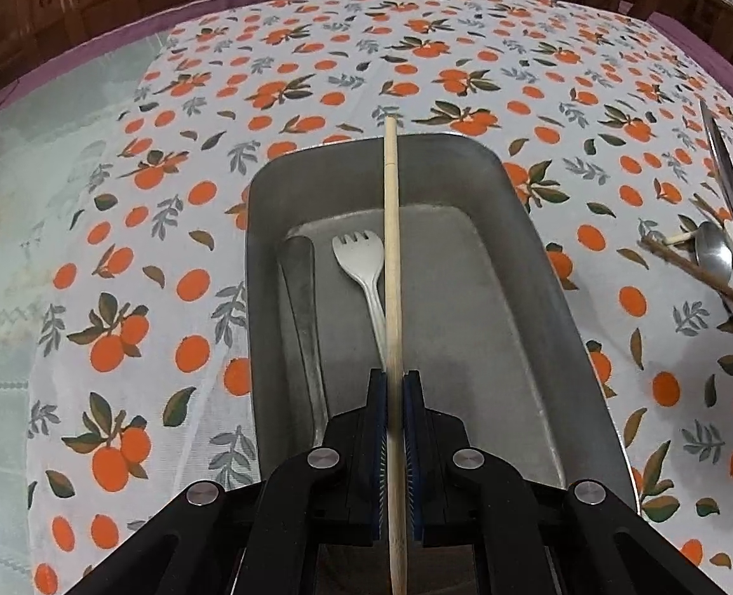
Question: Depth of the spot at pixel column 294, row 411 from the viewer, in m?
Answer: About 0.173m.

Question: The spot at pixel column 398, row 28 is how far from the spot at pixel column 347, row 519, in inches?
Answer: Somewhere around 18.2in.

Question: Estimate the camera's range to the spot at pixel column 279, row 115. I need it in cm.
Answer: The camera is 28.7cm from the spot at pixel column 279, row 115.

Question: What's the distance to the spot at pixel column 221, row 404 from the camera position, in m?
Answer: The camera is 0.179m from the spot at pixel column 221, row 404.

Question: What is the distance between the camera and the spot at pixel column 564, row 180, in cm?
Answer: 24.2cm from the camera.

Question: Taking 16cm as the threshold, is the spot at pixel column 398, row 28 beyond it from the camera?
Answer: yes

